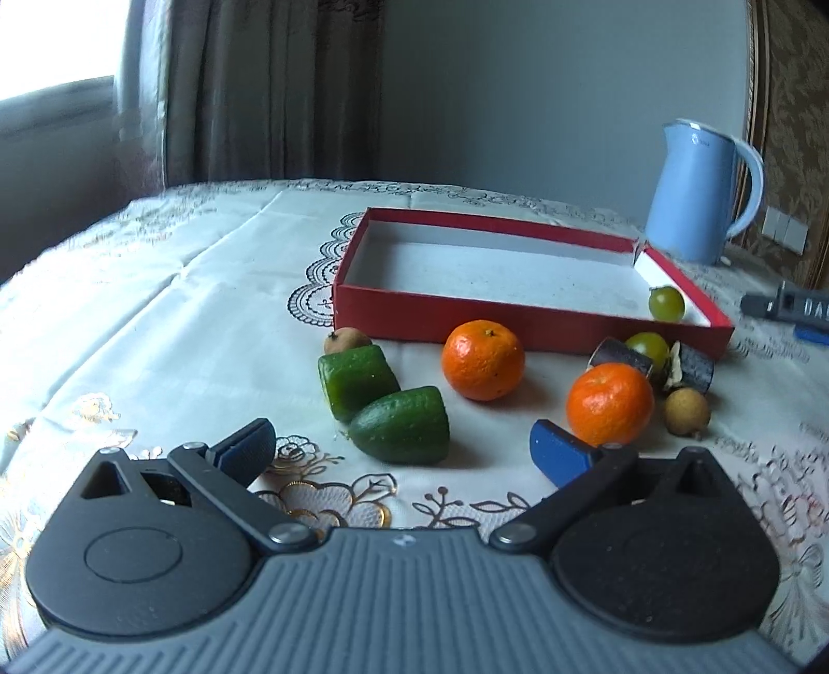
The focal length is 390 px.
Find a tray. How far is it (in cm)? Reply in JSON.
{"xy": [415, 275], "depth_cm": 32.3}
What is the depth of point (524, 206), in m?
0.620
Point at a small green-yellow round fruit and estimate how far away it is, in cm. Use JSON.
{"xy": [648, 345], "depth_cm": 20.7}
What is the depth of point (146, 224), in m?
0.430
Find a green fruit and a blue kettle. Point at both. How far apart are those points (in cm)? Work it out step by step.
Green fruit: at (404, 426), depth ≈ 14.8 cm
Blue kettle: at (692, 207), depth ≈ 47.1 cm
Difference in the image plane ≈ 52.1 cm
Depth difference = 47.1 - 14.8 = 32.3 cm
Distance = √(difference in the image plane² + depth difference²) = √(52.1² + 32.3²) = 61.3 cm
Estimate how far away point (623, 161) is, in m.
1.027
